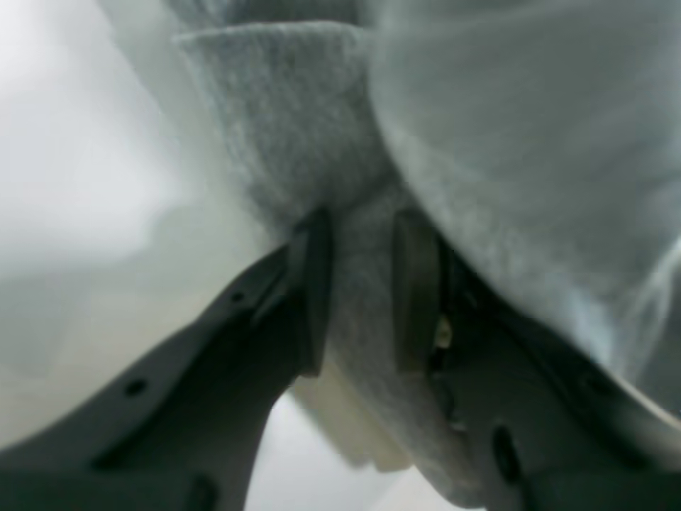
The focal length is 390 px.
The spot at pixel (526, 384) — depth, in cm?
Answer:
6.4 centimeters
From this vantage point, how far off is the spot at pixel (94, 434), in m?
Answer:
0.052 meters
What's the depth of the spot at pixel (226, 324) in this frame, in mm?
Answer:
73 millimeters
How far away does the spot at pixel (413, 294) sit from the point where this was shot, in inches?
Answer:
3.3 inches
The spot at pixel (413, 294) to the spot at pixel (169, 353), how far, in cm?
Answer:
4.8 centimeters
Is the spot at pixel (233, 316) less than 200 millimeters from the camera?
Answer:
yes
